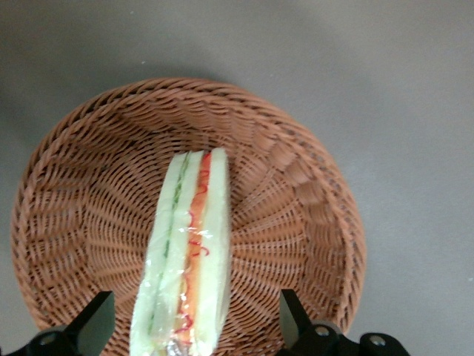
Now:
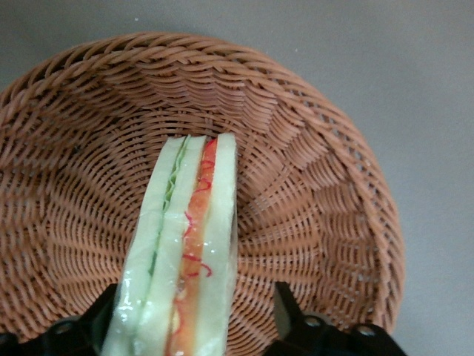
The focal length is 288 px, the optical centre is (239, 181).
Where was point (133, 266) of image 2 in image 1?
[153, 251]
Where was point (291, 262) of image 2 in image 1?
[280, 246]
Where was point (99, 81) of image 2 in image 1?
[119, 116]
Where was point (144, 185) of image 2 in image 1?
[158, 192]
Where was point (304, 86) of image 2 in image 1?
[273, 109]
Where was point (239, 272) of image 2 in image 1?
[239, 257]
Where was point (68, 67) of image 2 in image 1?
[97, 108]
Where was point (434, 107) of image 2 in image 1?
[389, 111]
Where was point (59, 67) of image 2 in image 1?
[91, 109]
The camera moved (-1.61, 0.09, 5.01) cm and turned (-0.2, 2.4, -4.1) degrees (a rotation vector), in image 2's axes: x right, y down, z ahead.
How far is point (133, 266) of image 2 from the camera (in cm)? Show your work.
Match in image 1: (153, 251)
Lens distortion: small
Without the rotation = (153, 251) rotated by (0.2, -2.4, 4.1) degrees = (135, 244)
Shift in y = 244 − 266 = -22 px
Pixels from centre = 244 − 181 = 63 px
Depth = (focal length × move down − pixels from centre × move ahead) ÷ shift = (288 × 0.09 − 63 × 5.01) ÷ (-22) = (25.92 − 315.63) ÷ (-22) = -289.71 ÷ (-22) = 13.2 cm
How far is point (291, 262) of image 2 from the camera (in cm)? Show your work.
Match in image 1: (280, 246)
Lens distortion: small
Without the rotation = (280, 246) rotated by (0.2, -2.4, 4.1) degrees = (263, 247)
Shift in x = 263 − 291 = -28 px
Pixels from centre = 263 − 239 = 24 px
Depth = (focal length × move right − pixels from centre × move ahead) ÷ shift = (288 × (-1.61) − 24 × 5.01) ÷ (-28) = (-463.68 − 120.24) ÷ (-28) = -583.92 ÷ (-28) = 20.9 cm
